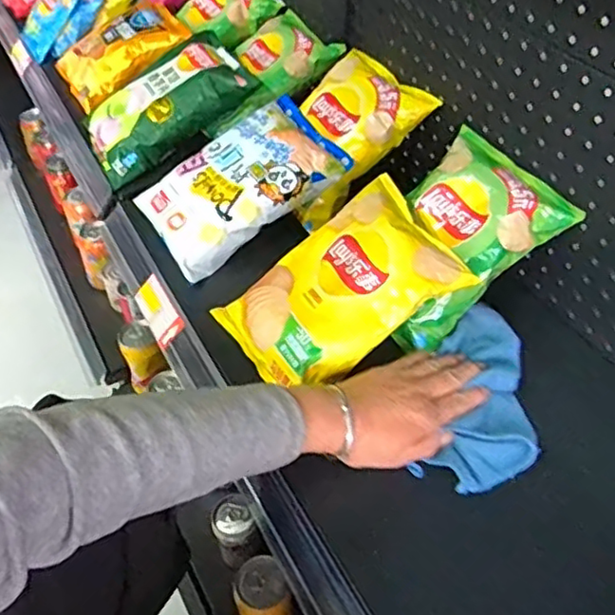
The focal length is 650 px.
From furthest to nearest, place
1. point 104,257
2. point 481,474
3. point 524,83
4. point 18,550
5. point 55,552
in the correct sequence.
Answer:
point 104,257 > point 524,83 > point 481,474 > point 55,552 > point 18,550

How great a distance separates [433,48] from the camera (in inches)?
27.41

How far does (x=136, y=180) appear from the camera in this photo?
2.721ft

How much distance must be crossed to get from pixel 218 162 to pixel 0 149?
1.005 m

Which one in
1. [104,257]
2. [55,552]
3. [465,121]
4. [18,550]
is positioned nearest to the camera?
[18,550]

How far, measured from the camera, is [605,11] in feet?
1.667

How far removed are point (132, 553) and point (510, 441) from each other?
0.325m

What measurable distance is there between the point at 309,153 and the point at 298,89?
0.209 metres

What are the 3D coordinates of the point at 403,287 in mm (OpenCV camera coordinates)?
(86, -18, 573)

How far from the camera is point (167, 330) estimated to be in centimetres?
68.0

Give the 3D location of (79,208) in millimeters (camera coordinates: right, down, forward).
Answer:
(-401, -174, 1134)

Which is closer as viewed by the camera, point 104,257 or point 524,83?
point 524,83

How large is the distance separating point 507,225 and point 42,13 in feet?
2.838

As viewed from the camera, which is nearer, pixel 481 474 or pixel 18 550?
pixel 18 550

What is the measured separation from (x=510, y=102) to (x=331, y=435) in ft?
1.216

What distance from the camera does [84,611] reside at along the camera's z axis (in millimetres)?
477

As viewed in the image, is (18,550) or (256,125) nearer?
(18,550)

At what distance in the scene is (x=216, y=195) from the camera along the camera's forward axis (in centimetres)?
71.1

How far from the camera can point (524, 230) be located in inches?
23.92

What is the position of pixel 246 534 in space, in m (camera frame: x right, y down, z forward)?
(-0.072, 0.268, 0.760)

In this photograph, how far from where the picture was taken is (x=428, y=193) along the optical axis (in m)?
0.672

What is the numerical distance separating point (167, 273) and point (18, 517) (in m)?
0.411

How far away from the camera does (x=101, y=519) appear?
1.352 ft
